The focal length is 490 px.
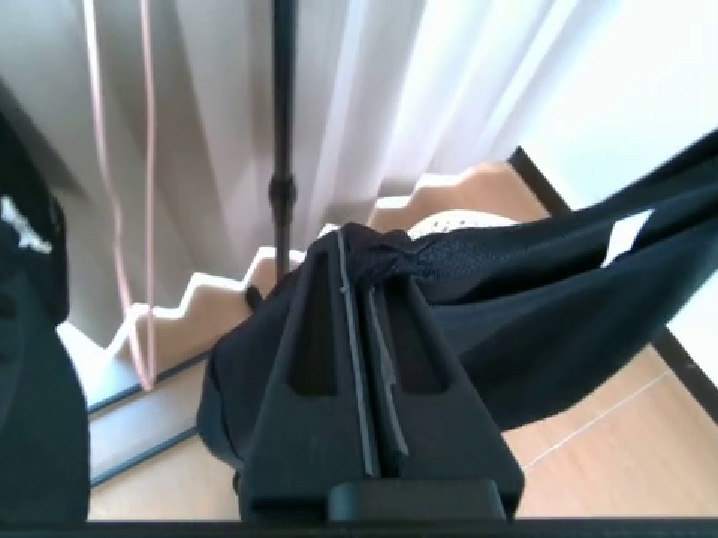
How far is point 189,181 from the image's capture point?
879mm

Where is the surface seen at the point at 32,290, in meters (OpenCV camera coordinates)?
(-0.346, 0.023, 0.485)

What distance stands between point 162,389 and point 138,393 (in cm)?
6.1

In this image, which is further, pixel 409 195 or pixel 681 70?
pixel 409 195

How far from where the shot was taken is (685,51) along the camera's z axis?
3.625 ft

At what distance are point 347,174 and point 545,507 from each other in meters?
0.97

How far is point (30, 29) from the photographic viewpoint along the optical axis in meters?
0.48

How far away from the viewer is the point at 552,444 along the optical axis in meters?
1.33

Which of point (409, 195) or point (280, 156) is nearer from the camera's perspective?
point (280, 156)

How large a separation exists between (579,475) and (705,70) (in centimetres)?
98.7

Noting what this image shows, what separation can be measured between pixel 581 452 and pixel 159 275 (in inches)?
46.00

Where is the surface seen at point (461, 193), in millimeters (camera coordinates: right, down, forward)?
(324, -245, 1615)

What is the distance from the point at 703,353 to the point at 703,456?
0.28 meters

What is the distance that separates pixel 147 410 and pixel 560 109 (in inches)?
55.04

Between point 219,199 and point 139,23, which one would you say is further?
point 219,199

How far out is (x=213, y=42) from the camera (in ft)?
2.05

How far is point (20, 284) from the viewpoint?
1.425ft

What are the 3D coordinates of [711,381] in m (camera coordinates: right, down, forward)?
(0.924, 0.299, 1.371)

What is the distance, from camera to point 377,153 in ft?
3.76

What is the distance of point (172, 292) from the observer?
1229 mm

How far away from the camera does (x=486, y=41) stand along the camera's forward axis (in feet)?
3.27

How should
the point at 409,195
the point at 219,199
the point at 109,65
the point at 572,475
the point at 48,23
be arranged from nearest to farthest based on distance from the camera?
1. the point at 48,23
2. the point at 109,65
3. the point at 219,199
4. the point at 572,475
5. the point at 409,195

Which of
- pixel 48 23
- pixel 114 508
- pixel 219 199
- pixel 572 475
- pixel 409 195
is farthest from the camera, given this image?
pixel 409 195
